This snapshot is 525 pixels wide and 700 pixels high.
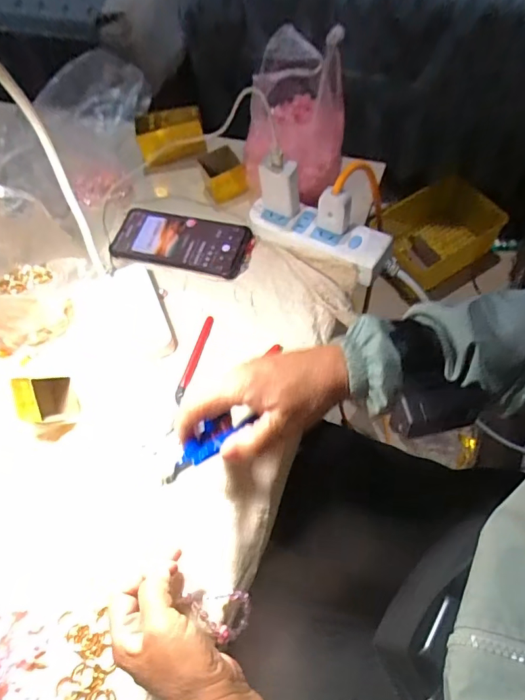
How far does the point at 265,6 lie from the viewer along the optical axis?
3.777 ft

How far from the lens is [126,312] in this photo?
1.718ft

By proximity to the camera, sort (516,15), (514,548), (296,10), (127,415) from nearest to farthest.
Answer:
(514,548)
(127,415)
(516,15)
(296,10)

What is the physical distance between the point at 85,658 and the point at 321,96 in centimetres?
58.3

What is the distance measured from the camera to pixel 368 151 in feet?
4.032

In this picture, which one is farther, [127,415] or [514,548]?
[127,415]

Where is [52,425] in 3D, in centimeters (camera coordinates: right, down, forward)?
(-21.3, 8.5, 44.8)

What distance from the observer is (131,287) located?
0.535 m

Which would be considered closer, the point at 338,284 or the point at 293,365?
the point at 293,365

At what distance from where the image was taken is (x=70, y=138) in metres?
0.636

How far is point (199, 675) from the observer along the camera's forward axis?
241mm

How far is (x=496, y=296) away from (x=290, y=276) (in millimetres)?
232

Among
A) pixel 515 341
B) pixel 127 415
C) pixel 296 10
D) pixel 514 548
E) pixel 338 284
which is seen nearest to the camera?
pixel 514 548

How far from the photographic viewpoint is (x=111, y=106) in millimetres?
717

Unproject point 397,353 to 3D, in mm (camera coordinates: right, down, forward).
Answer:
(104, 11, 352)

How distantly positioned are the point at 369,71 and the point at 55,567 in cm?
112.2

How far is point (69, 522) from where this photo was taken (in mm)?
409

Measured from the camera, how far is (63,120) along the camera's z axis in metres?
0.670

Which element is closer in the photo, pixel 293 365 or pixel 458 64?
pixel 293 365

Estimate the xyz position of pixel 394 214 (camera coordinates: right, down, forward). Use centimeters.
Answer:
(34.3, -31.3, 126.4)

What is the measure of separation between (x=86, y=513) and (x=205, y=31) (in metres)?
1.154

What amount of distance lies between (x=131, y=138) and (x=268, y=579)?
59.3 cm

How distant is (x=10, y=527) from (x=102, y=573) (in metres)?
0.105
